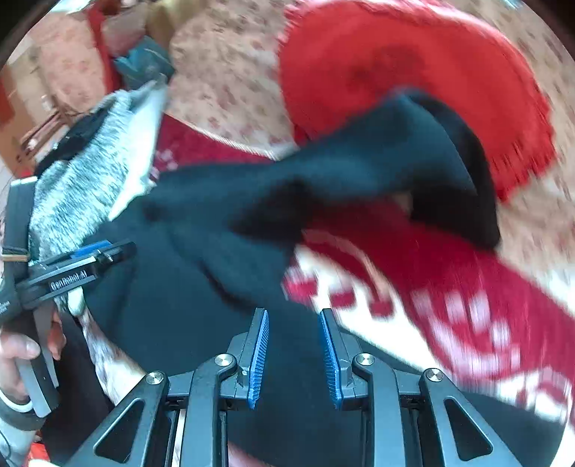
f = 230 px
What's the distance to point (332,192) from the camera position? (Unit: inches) 6.5 in.
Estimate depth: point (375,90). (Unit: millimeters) 228 mm.
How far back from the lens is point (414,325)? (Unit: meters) 0.134 m.
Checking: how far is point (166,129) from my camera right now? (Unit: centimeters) 40.3 cm.
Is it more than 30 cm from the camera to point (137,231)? No.
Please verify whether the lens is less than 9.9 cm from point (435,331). No.
